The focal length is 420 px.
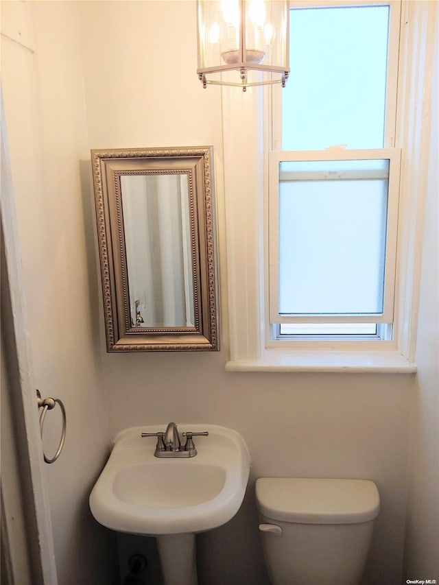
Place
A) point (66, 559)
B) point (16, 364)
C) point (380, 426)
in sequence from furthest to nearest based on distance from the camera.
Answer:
point (380, 426) > point (66, 559) > point (16, 364)

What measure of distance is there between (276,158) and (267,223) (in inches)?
8.4

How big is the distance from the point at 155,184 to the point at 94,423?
0.78m

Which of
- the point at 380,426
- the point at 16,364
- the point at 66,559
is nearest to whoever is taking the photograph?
the point at 16,364

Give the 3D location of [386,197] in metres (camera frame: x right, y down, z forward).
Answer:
(0.56, -0.32, 1.42)

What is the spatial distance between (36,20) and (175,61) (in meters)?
0.40

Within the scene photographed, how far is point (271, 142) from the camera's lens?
1.42 metres

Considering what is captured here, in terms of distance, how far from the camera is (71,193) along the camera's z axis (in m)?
1.20

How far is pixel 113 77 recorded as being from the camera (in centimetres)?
128

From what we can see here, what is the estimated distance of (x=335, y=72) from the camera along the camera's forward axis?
4.59ft

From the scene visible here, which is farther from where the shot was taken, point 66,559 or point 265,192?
point 265,192

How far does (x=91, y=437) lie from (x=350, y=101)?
1384mm

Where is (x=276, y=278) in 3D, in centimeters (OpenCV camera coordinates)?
(20, -5, 148)

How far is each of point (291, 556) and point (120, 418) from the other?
71cm

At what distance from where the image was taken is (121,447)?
1454 millimetres

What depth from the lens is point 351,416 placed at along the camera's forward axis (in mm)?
1416

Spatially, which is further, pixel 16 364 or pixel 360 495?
pixel 360 495

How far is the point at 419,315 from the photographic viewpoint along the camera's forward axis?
132cm

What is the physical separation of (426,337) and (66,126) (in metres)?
1.20

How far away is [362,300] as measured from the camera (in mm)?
1492

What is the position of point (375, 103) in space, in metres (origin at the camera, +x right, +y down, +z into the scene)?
(0.52, -0.63, 1.41)

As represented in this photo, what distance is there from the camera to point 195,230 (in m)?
1.27
